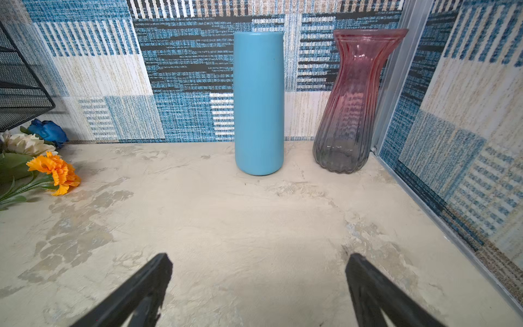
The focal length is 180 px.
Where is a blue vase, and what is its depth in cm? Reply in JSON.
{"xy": [258, 48], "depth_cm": 25.0}
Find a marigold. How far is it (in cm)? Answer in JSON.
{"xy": [51, 164], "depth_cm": 30.9}
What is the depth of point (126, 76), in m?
0.442
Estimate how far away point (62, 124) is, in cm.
50.0
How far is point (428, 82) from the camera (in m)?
0.345
